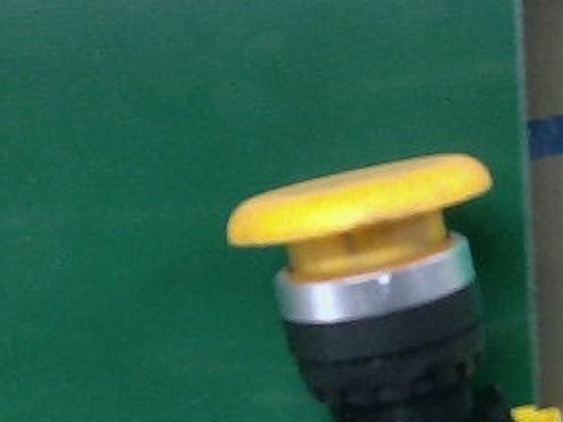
distance from camera to pixel (12, 154)? (in millimetres) Tell me briefly.
Answer:
Pixel (12, 154) lies at roughly 160 millimeters from the camera.
distance from camera to pixel (381, 75)? (in millimetres) Tell me briefly.
Answer:
Pixel (381, 75) lies at roughly 156 millimeters from the camera.
distance from camera to pixel (417, 183)? (in millimetres) Tell me briefly.
Answer:
Pixel (417, 183) lies at roughly 127 millimeters from the camera.
distance from camera to pixel (446, 41)? (in millimetres) Tell me briefly.
Answer:
Pixel (446, 41) lies at roughly 155 millimeters from the camera.
